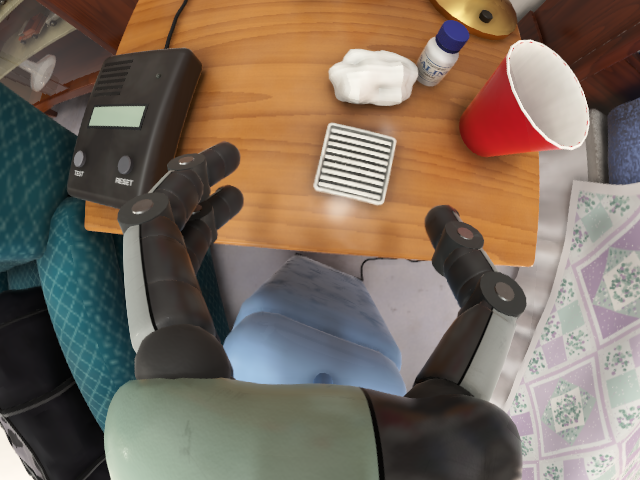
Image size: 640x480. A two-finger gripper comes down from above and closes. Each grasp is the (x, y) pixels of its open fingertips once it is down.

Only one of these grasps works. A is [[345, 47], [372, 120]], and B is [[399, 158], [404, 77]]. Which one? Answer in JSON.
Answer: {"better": "A", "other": "finger_hits_object"}

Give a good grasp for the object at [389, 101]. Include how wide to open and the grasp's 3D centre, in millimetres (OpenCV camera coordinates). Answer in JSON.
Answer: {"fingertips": [[371, 47], [371, 120]], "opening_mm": 87, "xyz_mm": [51, -156, 238]}

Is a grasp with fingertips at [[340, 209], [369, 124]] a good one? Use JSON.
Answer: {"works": true}

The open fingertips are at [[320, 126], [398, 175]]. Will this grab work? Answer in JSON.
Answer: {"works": true}

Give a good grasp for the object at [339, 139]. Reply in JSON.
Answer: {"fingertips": [[309, 155], [398, 176]]}

